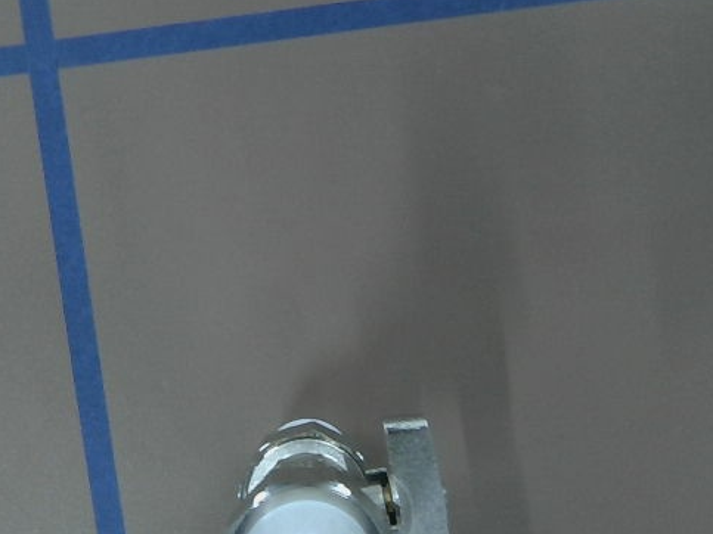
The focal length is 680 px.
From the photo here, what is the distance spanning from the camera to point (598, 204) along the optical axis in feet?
0.820

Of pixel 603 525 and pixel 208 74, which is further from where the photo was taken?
pixel 603 525

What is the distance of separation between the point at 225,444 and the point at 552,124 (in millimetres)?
163

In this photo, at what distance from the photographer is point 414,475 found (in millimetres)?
194

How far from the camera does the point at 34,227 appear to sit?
0.771ft

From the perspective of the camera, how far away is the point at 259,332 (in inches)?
9.57

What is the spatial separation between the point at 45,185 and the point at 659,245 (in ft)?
0.718

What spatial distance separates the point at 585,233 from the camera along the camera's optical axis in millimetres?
250

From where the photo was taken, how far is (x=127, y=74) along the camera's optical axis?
0.235m

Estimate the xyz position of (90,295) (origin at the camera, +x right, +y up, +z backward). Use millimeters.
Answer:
(-94, -10, -238)

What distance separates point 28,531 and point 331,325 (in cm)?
13.3

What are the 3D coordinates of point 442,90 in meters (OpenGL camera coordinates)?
(0.030, 0.062, -0.243)

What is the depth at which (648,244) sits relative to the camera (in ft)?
0.828

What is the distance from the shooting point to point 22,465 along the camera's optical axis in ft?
0.785

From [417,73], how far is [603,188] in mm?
78

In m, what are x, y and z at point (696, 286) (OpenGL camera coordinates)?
(0.122, -0.007, -0.255)

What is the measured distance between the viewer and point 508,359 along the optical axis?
0.822ft

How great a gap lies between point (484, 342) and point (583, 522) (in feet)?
0.253

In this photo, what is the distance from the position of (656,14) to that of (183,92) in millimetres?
168
